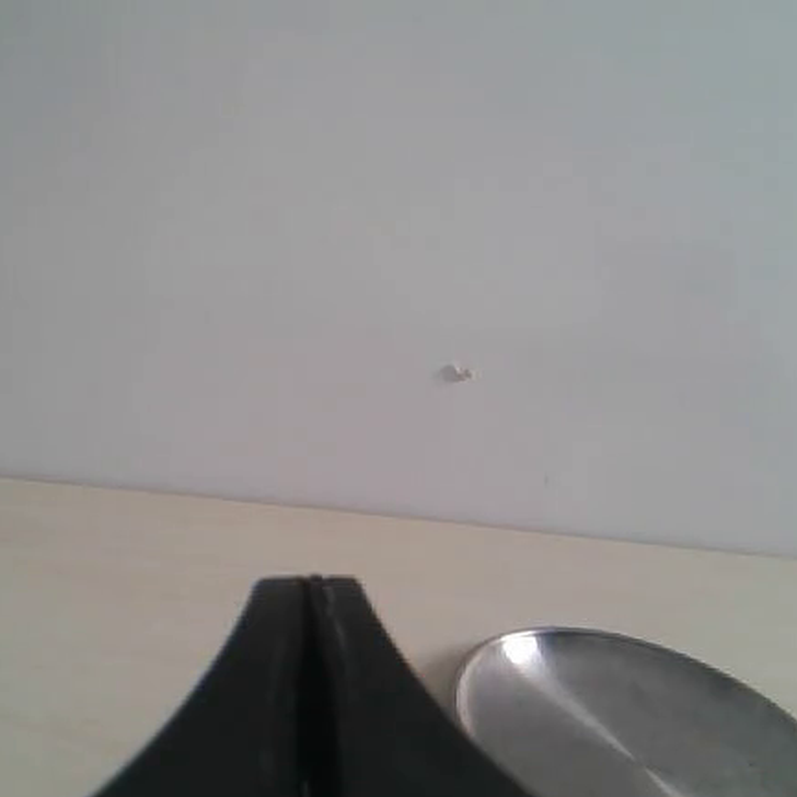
Q1. Report the horizontal and vertical correction that brings the gripper in line with the plate near [658, 755]. Use cm.
A1. right: 18.2, then down: 26.7

Q2. Would the gripper still be short of the plate near [658, 755] after advancing 10 cm in the direction it points? Answer yes or no.
A2. yes

